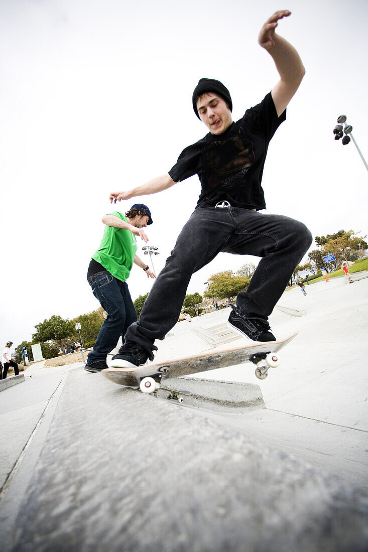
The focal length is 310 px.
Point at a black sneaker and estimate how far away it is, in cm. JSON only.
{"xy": [250, 326], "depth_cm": 137.4}
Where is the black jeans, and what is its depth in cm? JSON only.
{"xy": [205, 248], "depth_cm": 135.1}
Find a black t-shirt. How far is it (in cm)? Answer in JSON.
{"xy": [232, 159], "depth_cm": 146.6}
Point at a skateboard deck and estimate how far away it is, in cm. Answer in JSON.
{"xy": [199, 365], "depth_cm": 119.7}
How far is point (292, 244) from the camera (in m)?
1.34
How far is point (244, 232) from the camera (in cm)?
141.2
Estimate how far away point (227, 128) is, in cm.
148.8
